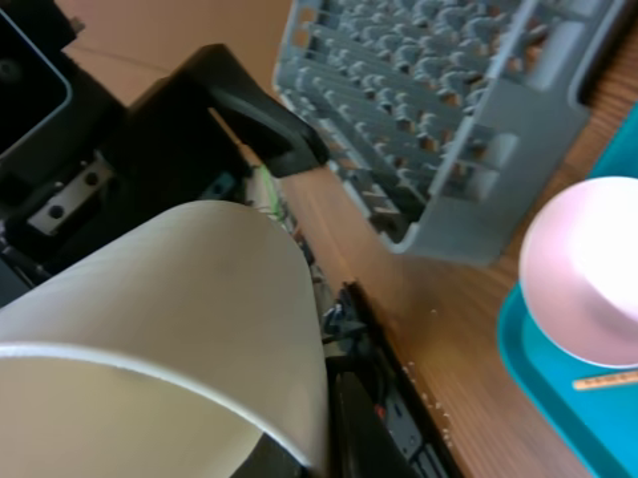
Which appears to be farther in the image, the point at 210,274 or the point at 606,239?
the point at 606,239

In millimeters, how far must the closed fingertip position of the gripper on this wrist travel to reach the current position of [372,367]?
439

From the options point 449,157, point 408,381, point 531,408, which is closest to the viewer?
point 449,157

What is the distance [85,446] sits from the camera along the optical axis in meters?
0.10

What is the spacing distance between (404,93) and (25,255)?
0.45 m

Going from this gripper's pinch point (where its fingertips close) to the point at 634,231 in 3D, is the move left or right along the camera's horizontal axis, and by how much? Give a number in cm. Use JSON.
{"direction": "right", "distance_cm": 20.3}

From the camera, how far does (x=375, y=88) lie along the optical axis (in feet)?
1.88

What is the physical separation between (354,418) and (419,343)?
446 mm

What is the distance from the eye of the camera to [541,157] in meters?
0.34

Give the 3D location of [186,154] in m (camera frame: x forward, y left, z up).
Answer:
(0.199, 0.061, 0.039)

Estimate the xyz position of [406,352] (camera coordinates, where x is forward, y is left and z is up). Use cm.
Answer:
(51.3, -10.4, -13.6)

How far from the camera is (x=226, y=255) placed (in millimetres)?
89

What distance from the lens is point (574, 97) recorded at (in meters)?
0.32

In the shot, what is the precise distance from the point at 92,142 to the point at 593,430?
0.37 m

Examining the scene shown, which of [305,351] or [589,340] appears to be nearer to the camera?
[305,351]

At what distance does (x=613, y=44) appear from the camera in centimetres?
31.9

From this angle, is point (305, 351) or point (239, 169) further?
point (239, 169)

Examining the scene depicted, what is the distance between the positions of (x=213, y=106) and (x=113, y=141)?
44 mm

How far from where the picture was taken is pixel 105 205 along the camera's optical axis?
0.19 meters

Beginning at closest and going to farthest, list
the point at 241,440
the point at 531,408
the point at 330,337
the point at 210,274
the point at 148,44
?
the point at 210,274 < the point at 241,440 < the point at 531,408 < the point at 330,337 < the point at 148,44

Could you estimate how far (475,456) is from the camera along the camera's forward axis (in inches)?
16.00

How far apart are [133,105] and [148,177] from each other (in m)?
0.03

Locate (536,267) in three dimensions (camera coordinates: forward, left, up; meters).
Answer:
(0.313, -0.160, -0.021)

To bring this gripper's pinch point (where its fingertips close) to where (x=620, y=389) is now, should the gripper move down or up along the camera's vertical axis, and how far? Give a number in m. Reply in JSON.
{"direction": "down", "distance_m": 0.071}

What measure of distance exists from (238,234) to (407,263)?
0.44 meters

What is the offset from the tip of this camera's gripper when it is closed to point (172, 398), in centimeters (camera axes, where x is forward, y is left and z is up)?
(1.5, 3.9, -0.6)

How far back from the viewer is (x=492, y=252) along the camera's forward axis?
399 millimetres
